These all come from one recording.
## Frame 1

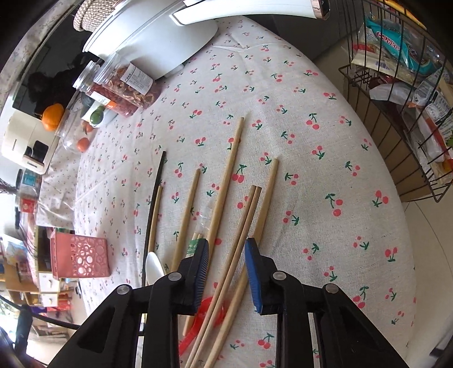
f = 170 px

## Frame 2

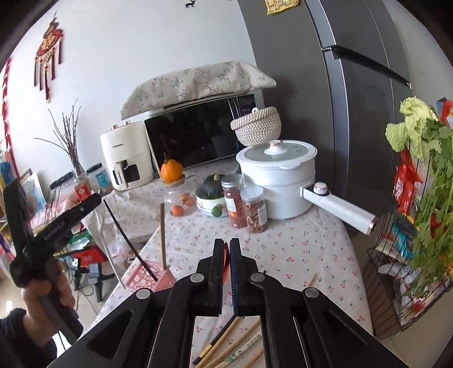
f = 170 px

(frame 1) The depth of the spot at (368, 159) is 0.11 m.
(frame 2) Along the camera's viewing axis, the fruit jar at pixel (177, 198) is 0.61 m out.
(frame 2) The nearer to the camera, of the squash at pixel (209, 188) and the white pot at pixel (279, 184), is the white pot.
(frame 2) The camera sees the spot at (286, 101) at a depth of 0.68 m.
